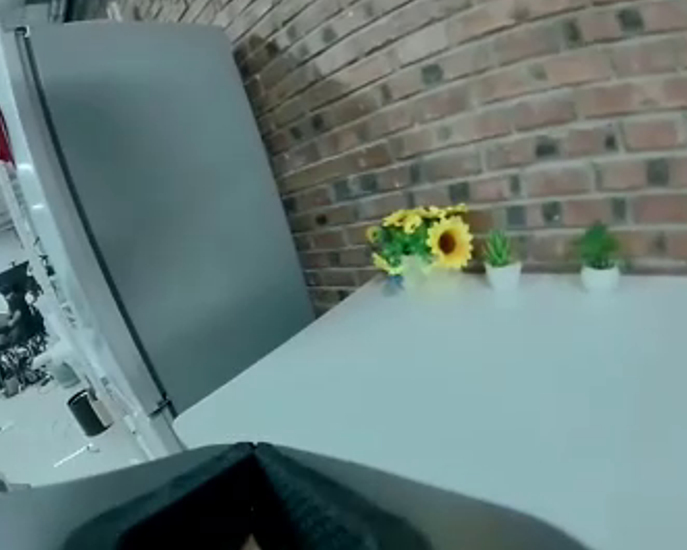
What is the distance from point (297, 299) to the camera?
0.86 m

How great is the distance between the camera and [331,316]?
0.64 meters

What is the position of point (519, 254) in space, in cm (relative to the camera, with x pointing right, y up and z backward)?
(34.6, 4.2, -61.5)

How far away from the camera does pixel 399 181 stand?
69.5 cm

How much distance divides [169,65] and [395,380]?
0.76 meters

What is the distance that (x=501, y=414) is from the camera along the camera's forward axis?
0.32 meters

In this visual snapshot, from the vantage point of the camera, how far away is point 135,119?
0.50m

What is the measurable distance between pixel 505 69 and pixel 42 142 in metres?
0.80

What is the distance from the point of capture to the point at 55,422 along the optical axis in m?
1.56

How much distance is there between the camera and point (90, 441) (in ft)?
4.49

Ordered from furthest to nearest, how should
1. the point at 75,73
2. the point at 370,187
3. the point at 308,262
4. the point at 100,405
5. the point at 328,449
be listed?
the point at 100,405 > the point at 308,262 > the point at 370,187 > the point at 75,73 > the point at 328,449

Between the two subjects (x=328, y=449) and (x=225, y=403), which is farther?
(x=225, y=403)

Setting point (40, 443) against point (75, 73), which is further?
point (40, 443)

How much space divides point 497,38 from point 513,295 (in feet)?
1.43

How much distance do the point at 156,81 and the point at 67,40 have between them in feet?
0.67

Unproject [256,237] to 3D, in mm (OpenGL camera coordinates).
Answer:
(-208, 93, -745)

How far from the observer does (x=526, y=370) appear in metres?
0.37
